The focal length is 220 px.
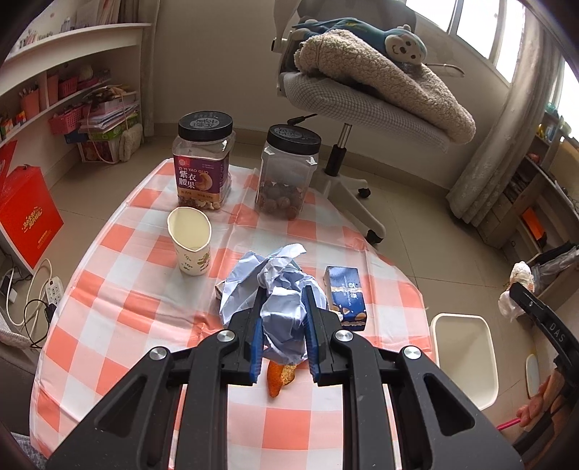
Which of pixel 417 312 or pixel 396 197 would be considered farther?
pixel 396 197

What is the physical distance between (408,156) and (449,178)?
406mm

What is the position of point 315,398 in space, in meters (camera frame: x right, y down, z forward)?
(0.039, 0.202, 0.230)

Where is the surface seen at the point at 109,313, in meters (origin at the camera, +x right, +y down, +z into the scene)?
(-0.254, 0.108, 0.236)

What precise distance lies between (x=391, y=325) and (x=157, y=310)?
36.0 centimetres

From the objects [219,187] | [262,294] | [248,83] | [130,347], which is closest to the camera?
[262,294]

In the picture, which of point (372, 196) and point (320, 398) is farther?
point (372, 196)

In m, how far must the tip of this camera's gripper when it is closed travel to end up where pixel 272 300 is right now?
0.031

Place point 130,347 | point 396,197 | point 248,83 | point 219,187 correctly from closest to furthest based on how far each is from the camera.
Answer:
point 130,347 < point 219,187 < point 248,83 < point 396,197

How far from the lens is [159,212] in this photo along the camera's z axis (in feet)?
1.259

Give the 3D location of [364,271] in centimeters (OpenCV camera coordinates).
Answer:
(14.3, 5.8, 38.1)

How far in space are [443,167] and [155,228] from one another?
1.614m

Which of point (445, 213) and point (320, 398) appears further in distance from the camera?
point (445, 213)

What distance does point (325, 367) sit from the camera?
6.3 cm

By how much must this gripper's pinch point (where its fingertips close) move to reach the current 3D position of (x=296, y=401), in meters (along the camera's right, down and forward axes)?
(0.015, 0.167, 0.093)

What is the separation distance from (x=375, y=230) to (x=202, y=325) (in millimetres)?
710

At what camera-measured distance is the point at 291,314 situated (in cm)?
9.5

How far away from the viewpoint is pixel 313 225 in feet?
1.439

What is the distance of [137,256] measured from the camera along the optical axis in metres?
0.312

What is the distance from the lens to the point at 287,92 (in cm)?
42.6

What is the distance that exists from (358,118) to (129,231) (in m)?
0.494

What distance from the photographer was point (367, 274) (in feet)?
1.243

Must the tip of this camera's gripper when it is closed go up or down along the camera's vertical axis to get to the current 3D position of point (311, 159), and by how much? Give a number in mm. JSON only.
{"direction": "up", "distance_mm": 167}

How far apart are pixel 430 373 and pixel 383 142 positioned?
1.372 meters

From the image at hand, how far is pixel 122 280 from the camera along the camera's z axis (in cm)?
27.6

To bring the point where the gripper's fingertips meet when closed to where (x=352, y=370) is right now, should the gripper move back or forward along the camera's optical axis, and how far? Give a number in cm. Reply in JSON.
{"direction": "back", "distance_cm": 7.3}

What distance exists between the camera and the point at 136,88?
81.2 centimetres
